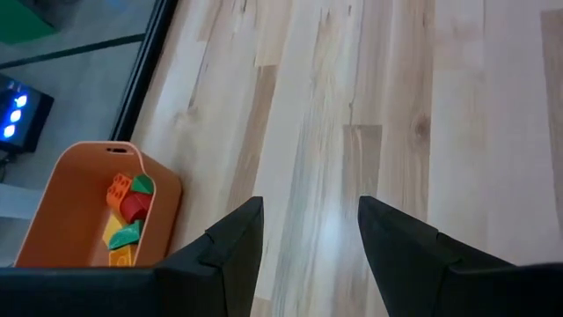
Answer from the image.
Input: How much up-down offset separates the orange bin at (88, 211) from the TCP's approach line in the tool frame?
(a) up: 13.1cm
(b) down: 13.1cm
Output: (b) down: 13.1cm
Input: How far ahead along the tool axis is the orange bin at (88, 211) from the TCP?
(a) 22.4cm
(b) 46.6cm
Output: (a) 22.4cm
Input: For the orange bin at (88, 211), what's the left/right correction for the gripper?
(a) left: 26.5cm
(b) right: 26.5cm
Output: (a) left: 26.5cm
